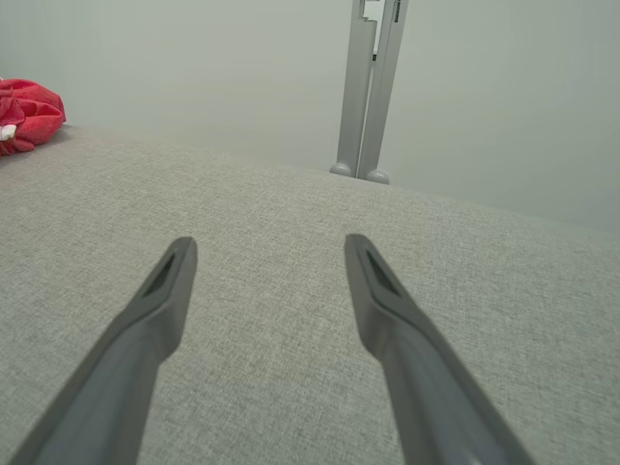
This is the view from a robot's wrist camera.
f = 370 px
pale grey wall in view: yes
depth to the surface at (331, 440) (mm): 148
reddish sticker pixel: reddish sticker not visible
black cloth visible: no
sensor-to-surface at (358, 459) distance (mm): 144
